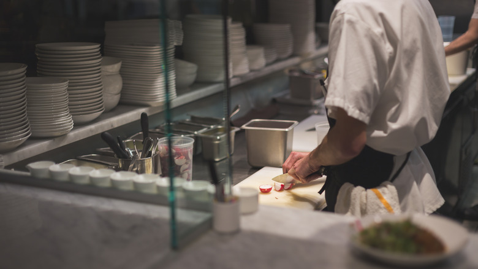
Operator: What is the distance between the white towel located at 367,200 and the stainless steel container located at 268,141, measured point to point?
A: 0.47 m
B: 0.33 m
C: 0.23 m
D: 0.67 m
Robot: D: 0.67 m
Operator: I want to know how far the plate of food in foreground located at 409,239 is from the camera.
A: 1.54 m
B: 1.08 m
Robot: A: 1.54 m
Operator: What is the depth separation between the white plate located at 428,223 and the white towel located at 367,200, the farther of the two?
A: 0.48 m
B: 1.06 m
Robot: A: 0.48 m
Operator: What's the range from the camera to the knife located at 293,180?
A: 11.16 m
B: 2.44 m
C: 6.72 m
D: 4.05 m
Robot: B: 2.44 m
